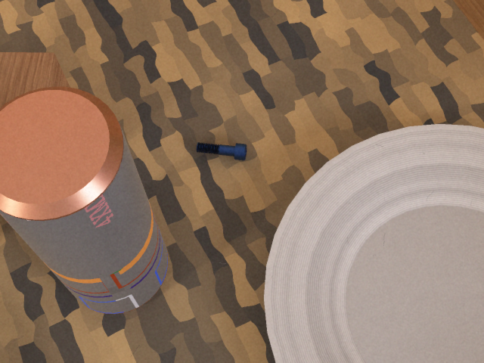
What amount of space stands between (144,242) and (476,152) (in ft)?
0.605

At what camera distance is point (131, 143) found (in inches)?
15.41

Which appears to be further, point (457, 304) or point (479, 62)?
point (479, 62)

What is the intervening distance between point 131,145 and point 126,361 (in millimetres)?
121

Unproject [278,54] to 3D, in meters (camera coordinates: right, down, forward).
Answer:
(0.022, -0.077, 0.415)

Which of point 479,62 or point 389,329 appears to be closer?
point 389,329

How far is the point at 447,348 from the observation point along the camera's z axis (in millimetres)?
334

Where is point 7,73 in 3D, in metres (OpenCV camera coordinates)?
(-0.120, -0.055, 0.351)

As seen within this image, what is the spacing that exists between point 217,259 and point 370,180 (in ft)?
0.298

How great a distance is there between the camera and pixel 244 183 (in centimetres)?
37.9

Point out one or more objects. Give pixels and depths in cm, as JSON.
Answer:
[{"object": "bolt", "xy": [224, 150], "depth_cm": 38.0}]

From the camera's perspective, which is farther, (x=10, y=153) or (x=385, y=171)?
(x=385, y=171)

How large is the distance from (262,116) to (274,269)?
10.0 centimetres

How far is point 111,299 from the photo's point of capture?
0.323 metres

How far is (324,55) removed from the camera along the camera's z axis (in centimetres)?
41.3

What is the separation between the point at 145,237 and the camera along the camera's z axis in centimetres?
29.6

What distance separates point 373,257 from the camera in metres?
0.354

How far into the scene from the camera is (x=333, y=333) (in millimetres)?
334
